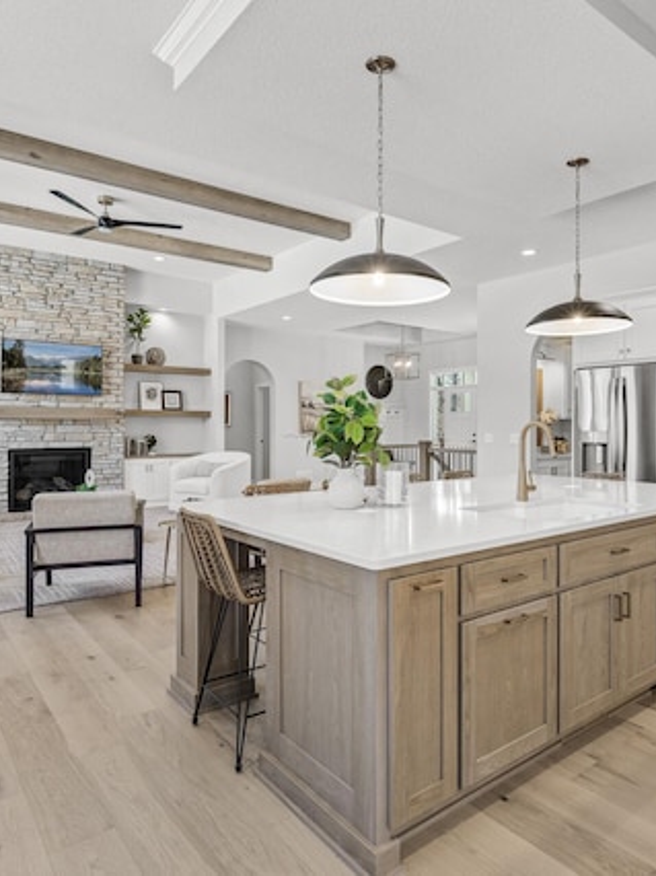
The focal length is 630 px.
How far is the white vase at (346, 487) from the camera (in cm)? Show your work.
Opposite edges: (346, 466), (346, 509)
Physical span ≈ 18.0 cm
Apparent span = 509 - 466 = 43 px
Depth = focal length × physical span / apparent span = 630 × 18.0 / 43 = 263.7 cm
